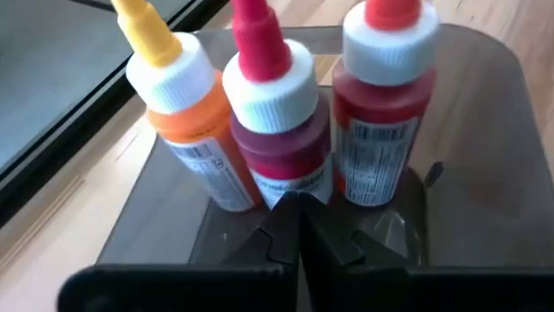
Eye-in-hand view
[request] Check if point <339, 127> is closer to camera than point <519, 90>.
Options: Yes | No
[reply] Yes
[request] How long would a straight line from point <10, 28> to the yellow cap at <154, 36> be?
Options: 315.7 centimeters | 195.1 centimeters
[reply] 315.7 centimeters
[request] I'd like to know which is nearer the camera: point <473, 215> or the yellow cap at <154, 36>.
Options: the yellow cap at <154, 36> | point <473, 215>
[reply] the yellow cap at <154, 36>
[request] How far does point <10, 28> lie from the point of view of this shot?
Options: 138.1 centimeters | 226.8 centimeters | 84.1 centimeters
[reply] 226.8 centimeters
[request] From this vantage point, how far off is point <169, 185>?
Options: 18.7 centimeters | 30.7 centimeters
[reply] 18.7 centimeters
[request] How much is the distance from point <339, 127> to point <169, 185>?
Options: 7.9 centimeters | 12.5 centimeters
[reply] 12.5 centimeters
